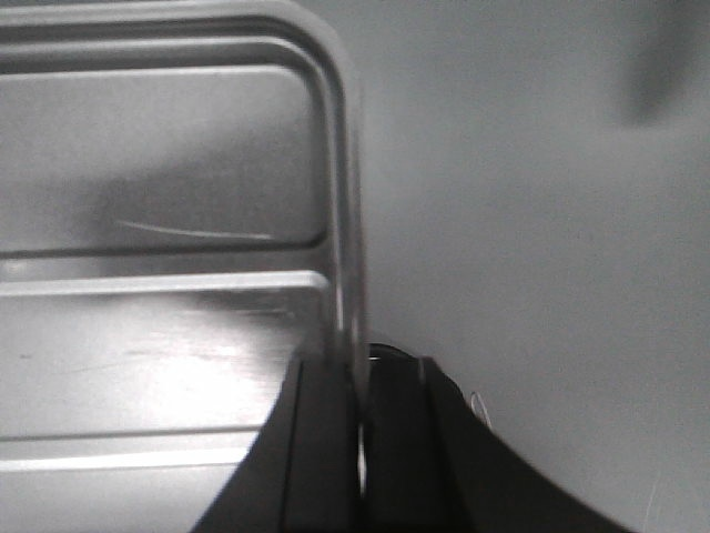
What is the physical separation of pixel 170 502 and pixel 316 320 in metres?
0.067

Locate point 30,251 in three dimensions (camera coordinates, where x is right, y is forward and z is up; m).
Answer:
(-0.074, 0.127, -0.001)

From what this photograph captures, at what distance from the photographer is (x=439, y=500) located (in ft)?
0.246

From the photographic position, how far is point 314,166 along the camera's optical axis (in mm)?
122

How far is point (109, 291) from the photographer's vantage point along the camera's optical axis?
5.11 inches

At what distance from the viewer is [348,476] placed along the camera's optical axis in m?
0.077

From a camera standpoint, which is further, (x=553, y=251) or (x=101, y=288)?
(x=553, y=251)

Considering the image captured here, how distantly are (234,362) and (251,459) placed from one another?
0.058m

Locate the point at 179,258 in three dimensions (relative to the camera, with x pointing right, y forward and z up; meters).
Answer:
(-0.040, 0.127, -0.002)

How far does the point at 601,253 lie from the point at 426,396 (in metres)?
0.993

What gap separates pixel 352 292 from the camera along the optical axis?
0.401 feet

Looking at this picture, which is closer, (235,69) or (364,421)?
(364,421)

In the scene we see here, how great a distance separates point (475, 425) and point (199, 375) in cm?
7.7

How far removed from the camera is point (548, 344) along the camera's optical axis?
100.8cm

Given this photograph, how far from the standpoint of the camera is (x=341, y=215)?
0.122 metres

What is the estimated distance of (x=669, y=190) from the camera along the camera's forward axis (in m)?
1.046

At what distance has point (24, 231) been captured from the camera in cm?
12.5

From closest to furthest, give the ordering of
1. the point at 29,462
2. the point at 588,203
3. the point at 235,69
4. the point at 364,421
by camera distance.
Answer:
1. the point at 364,421
2. the point at 235,69
3. the point at 29,462
4. the point at 588,203

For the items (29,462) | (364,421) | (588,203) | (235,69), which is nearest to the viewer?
(364,421)

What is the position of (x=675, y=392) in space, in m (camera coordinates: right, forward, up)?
(0.595, 1.028, -0.267)

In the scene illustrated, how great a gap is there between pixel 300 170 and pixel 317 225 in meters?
0.013

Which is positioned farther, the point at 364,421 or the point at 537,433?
the point at 537,433

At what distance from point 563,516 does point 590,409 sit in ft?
3.544
